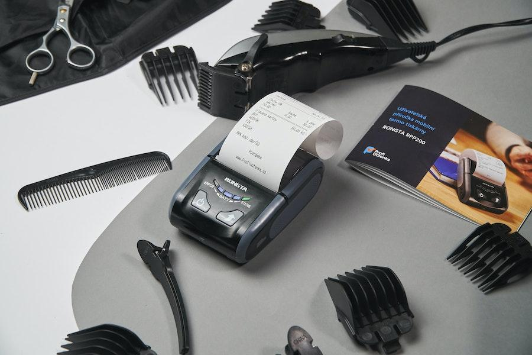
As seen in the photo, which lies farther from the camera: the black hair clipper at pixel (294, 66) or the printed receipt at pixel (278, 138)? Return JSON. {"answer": "black hair clipper"}
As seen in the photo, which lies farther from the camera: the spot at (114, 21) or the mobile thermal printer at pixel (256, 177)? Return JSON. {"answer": "spot at (114, 21)"}
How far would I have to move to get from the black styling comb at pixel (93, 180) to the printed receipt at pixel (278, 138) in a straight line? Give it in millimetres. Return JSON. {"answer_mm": 145}
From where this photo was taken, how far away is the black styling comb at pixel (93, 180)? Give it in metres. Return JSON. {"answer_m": 0.628}
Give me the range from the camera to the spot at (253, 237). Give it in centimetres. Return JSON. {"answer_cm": 56.8}
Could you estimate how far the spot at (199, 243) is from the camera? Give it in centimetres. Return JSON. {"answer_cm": 60.1}
